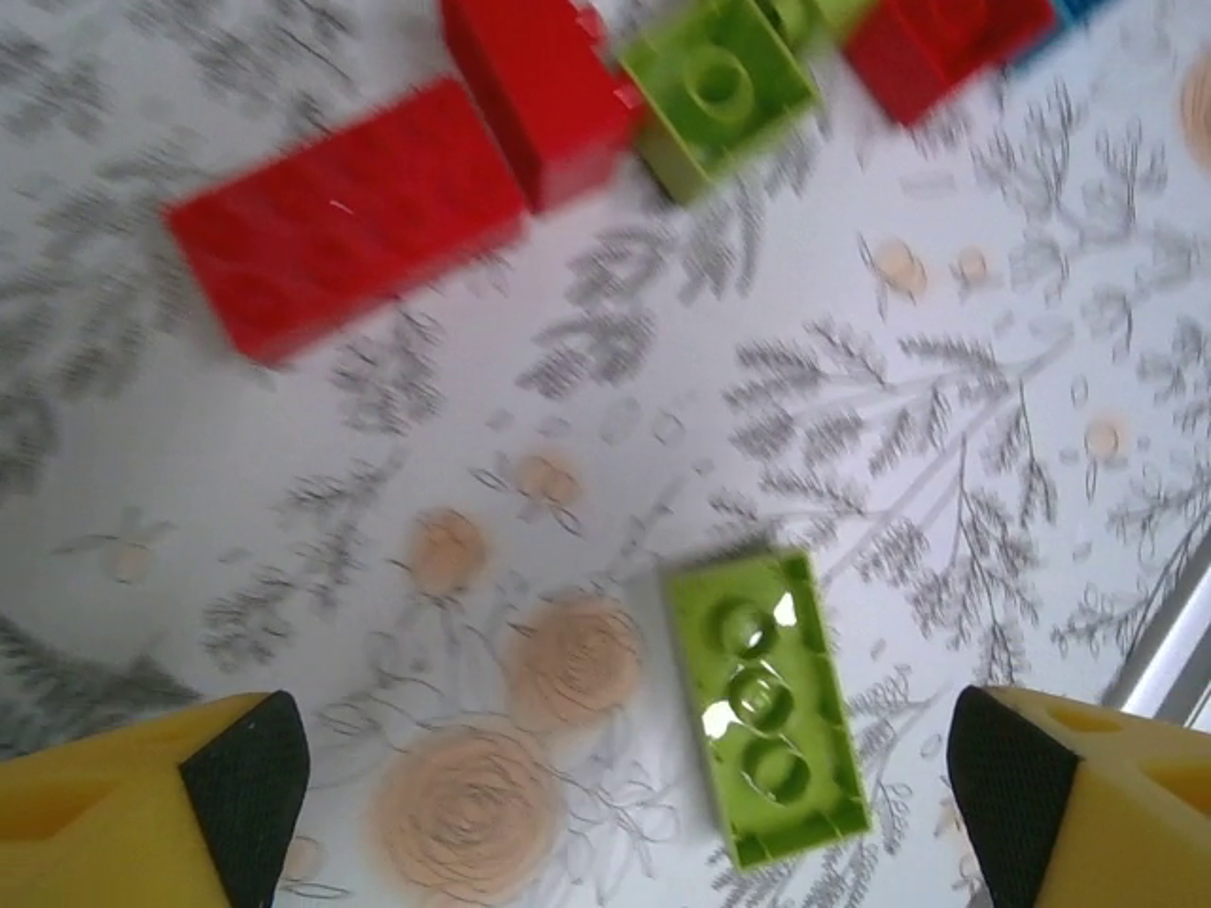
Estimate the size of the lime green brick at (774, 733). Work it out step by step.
True span ≈ 6.4 cm
Opposite edges: (733, 559), (802, 850)
Span in pixels = √((802 − 733)² + (850 − 559)²) = 299 px
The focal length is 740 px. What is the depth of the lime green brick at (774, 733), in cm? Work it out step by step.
Distance from the camera = focal length × true span ÷ span in pixels = 740 × 6.4 ÷ 299 = 15.8 cm
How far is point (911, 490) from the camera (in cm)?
17.6
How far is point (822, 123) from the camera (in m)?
0.176
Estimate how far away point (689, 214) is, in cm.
17.2
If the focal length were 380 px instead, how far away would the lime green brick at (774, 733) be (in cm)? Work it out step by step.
Distance from the camera = focal length × true span ÷ span in pixels = 380 × 6.4 ÷ 299 = 8.1 cm
